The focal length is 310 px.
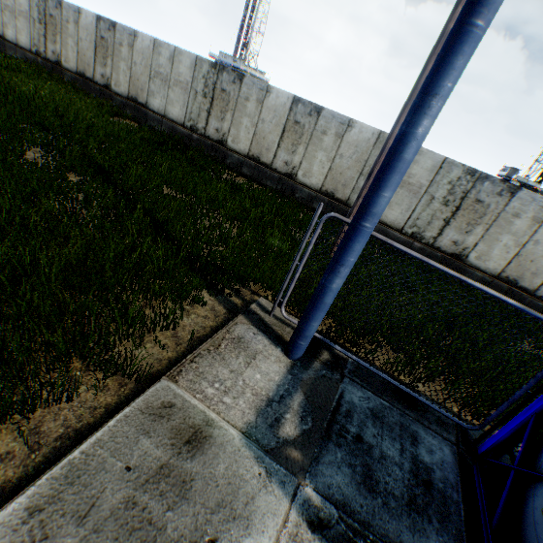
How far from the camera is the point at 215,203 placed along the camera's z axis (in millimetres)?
9544

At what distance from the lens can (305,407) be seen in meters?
4.16

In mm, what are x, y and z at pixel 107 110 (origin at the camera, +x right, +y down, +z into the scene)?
(-7945, -7774, 15147)

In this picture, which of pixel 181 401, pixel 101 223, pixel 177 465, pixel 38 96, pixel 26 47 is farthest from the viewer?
pixel 26 47

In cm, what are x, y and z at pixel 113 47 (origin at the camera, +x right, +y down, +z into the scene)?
(-763, -1083, 1529)

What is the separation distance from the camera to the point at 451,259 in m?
11.8

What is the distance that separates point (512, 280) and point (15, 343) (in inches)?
546

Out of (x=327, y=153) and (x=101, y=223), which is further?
(x=327, y=153)

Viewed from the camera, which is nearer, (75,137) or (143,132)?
(75,137)

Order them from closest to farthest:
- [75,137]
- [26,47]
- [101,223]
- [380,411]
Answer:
[380,411] → [101,223] → [75,137] → [26,47]

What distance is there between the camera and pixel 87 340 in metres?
3.61

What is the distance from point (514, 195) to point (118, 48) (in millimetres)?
18048

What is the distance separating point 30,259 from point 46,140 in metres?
7.12

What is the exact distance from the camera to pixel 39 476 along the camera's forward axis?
266cm

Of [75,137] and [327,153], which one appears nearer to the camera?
[75,137]

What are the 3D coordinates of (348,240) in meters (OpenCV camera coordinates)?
(0.96, -0.38, 3.93)

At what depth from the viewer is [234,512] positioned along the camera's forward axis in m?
2.81

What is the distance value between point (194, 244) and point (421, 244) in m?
9.05

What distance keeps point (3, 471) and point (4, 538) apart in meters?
0.63

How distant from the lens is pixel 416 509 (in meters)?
3.48

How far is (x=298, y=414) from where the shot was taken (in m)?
4.02

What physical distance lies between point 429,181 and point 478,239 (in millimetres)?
2733

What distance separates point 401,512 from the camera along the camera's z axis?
339cm
